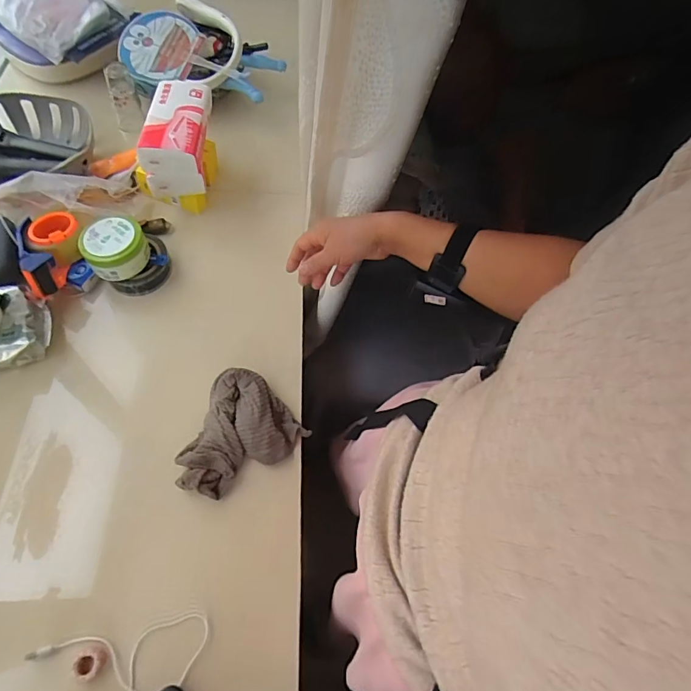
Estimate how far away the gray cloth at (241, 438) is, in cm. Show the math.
Edges: (175, 484), (279, 398)
True size ≈ 18.1 cm
Size in pixels = √((279 - 175)² + (484 - 398)²) = 135 px
Focal length ≈ 460 px
Distance from the camera = focal length · true size / size in pixels = 460 · 18.1 / 135 = 61.7 cm
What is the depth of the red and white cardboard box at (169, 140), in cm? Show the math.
Edges: (179, 80), (171, 199)
True size ≈ 20.2 cm
Size in pixels = √((179 - 171)² + (199 - 80)²) = 119 px
Distance from the camera = focal length · true size / size in pixels = 460 · 20.2 / 119 = 78.1 cm
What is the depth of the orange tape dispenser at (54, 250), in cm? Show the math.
Edges: (60, 211), (82, 291)
True size ≈ 13.1 cm
Size in pixels = √((82 - 60)² + (291 - 211)²) = 83 px
Distance from the camera = focal length · true size / size in pixels = 460 · 13.1 / 83 = 72.6 cm
